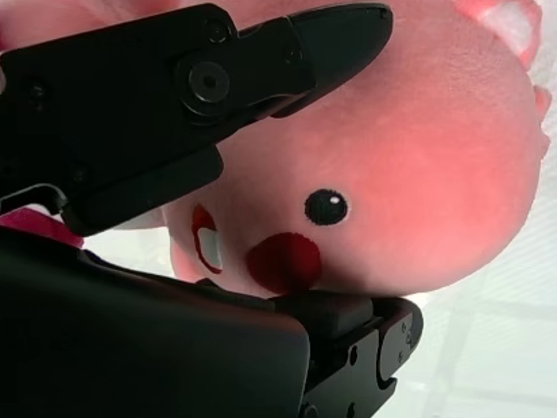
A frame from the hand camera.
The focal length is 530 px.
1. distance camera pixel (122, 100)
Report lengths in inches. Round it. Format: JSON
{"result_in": 3}
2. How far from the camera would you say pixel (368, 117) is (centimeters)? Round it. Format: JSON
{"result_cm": 12}
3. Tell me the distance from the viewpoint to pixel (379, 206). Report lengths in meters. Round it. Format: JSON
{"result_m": 0.12}
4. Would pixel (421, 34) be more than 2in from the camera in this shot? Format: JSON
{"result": true}
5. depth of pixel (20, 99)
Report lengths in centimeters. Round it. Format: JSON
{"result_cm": 7}
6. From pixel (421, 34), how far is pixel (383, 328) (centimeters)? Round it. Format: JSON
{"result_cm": 7}
